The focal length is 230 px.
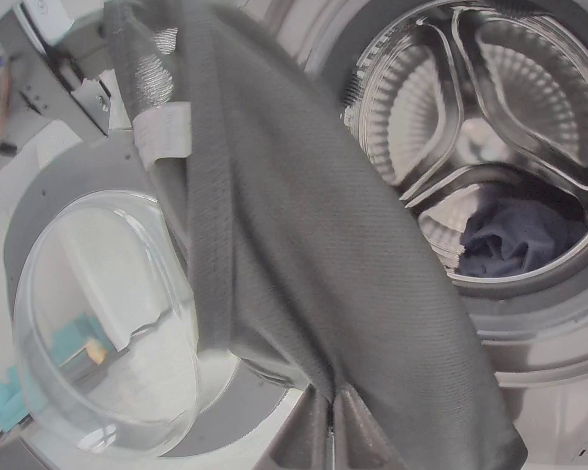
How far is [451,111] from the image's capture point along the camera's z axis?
310 millimetres

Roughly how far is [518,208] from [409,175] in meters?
0.23

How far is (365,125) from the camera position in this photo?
17.58 inches

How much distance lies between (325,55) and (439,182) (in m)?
0.34

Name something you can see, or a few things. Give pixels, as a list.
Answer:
- drum (516,104)

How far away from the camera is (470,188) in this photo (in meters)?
0.34

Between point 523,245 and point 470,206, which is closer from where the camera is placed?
point 523,245

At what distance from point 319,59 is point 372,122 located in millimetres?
312

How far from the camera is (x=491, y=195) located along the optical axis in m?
0.31

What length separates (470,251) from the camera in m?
0.28

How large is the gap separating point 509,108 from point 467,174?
138 millimetres

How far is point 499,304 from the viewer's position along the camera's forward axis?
163 millimetres

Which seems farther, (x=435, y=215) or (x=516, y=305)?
(x=435, y=215)

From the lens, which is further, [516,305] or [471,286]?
[471,286]

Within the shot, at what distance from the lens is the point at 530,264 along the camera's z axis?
16.3 centimetres

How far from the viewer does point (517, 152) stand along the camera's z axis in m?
0.25

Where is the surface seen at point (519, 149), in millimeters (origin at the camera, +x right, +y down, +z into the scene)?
(357, -155, 250)

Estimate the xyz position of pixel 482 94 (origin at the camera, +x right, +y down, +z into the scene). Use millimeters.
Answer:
(295, -244, 263)
